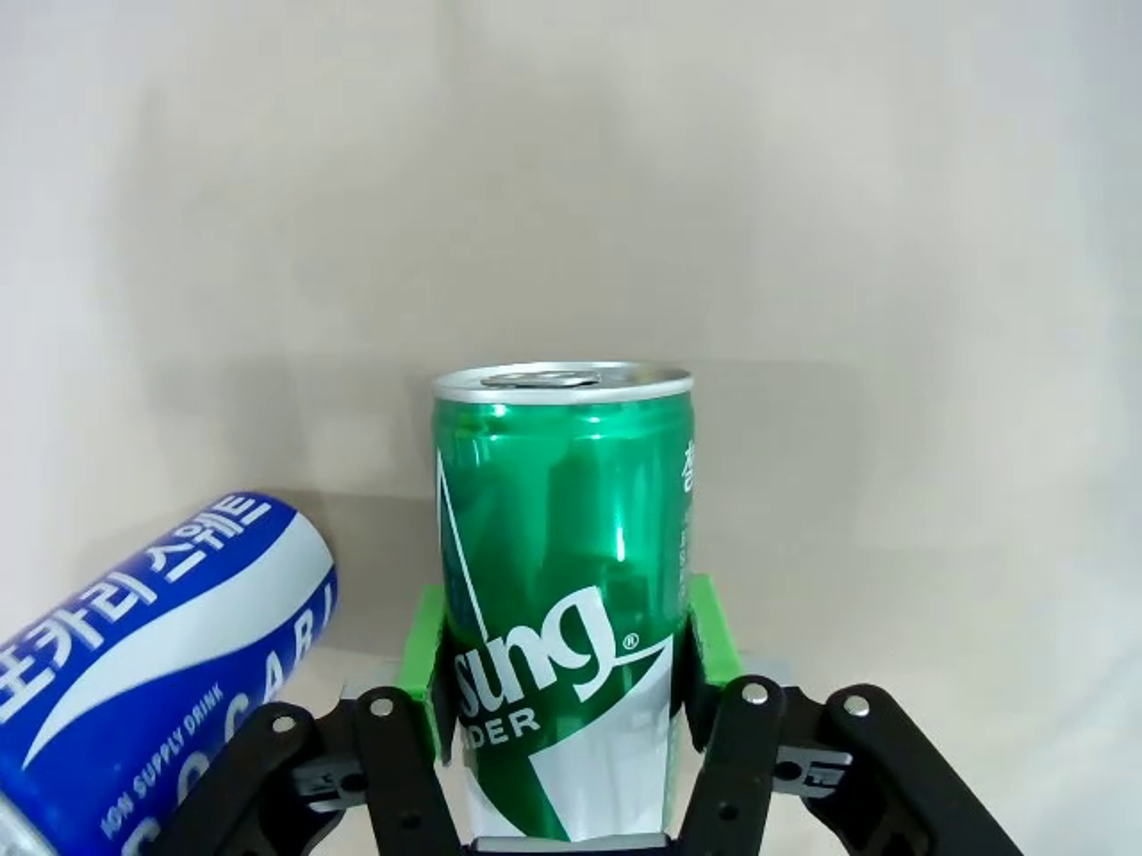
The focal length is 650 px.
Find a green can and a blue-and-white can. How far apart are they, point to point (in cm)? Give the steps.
Green can: at (562, 537), depth ≈ 10.9 cm
Blue-and-white can: at (161, 671), depth ≈ 9.9 cm
Offset across the image ≈ 8.0 cm
Depth offset = 10.9 - 9.9 = 1.0 cm
Distance = √(offset across the image² + depth offset²) = √(8.0² + 1.0²) = 8.1 cm
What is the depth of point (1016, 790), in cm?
20.4
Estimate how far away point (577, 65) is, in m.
0.149
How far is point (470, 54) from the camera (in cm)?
14.9
